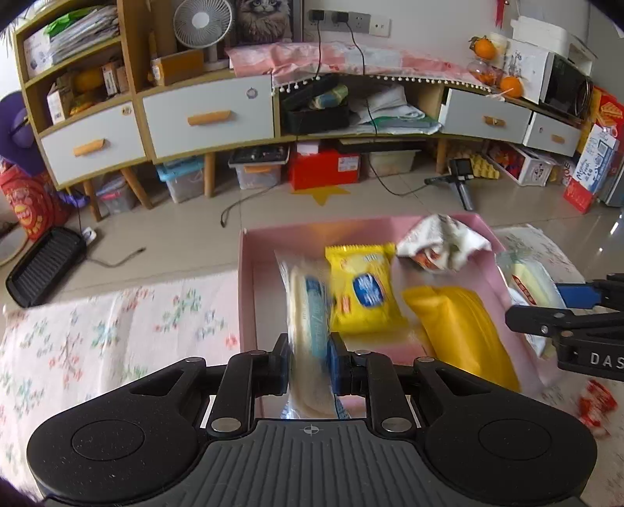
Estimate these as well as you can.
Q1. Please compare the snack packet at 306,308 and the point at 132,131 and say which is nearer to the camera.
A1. The snack packet at 306,308

